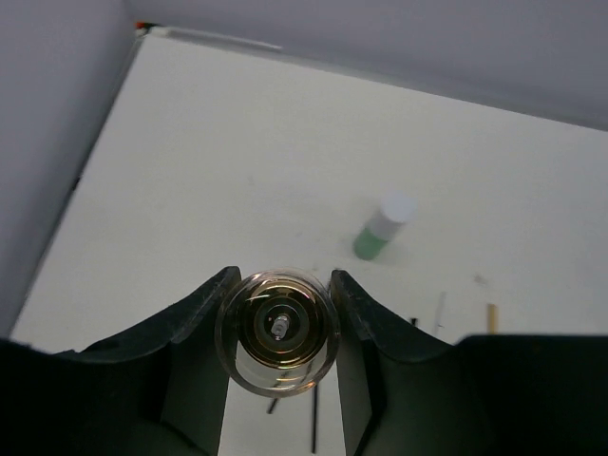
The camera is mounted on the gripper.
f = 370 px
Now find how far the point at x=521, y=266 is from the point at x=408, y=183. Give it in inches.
It comes to 6.5 inches.
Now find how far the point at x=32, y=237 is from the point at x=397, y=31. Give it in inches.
It comes to 19.6 inches.
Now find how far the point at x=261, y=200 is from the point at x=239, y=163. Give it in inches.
It comes to 2.2 inches.
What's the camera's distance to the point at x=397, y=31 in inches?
The camera is 18.6 inches from the point at x=397, y=31.
